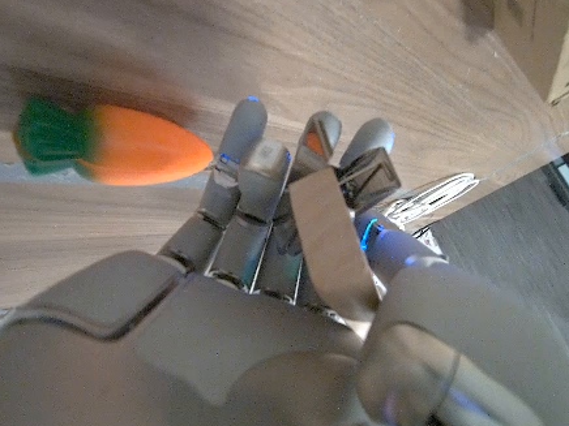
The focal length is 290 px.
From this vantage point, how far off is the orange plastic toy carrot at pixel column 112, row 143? It's roughly 14.0 cm from the lens.
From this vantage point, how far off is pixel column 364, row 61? It's roughly 19.4 cm from the lens.
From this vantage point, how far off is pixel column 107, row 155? It's roughly 14.0 cm from the lens.
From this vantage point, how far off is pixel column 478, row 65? It's roughly 24.3 cm from the lens.
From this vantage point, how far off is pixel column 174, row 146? It's roughly 16.4 cm from the lens.
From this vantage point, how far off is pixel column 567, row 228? It's roughly 149.7 cm from the lens.
